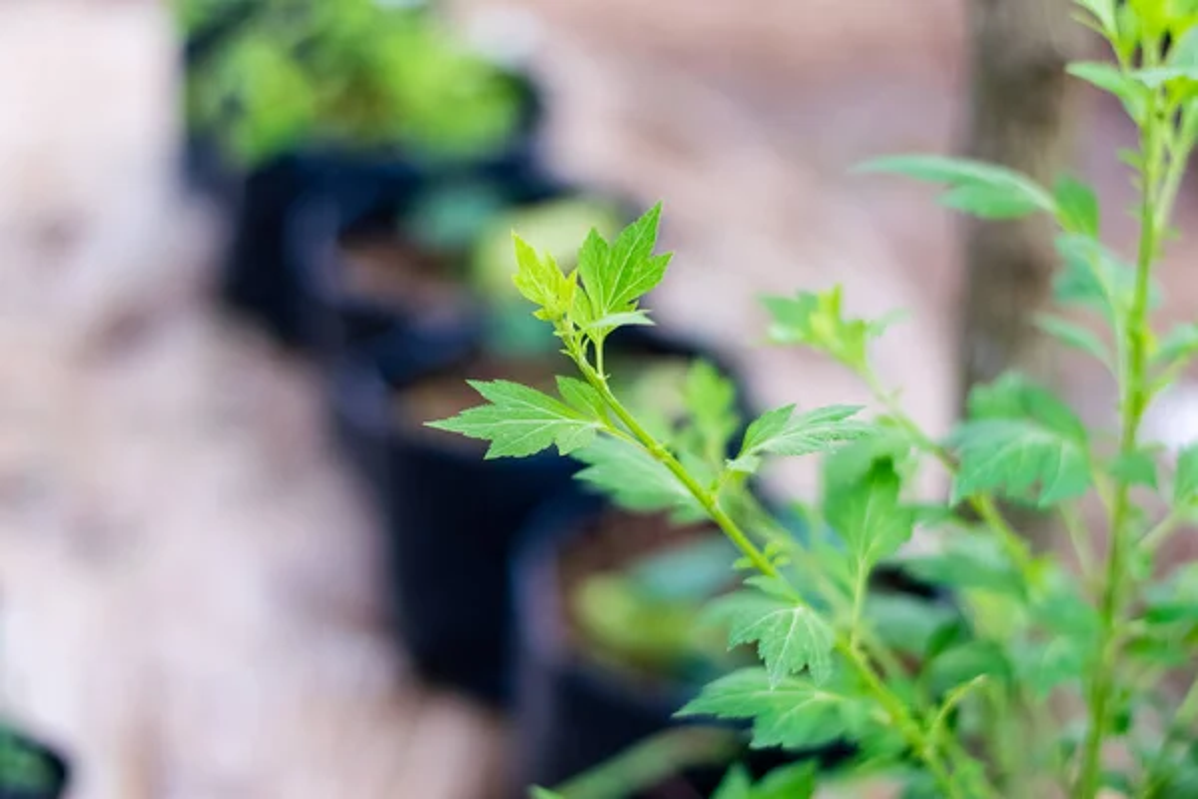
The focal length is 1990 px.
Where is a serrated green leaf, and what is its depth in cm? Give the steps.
Location: (973, 184)
Edges: (861, 166), (1055, 206)
Apparent size = sqrt((1055 - 861)^2 + (206 - 166)^2) = 198 px
Physical size ≈ 6.5 cm
Distance from the camera = focal length * physical size / apparent size = 1990 * 6.5 / 198 = 65.3 cm
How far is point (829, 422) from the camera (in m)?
0.586
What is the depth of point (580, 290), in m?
0.572
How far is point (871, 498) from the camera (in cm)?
63.5
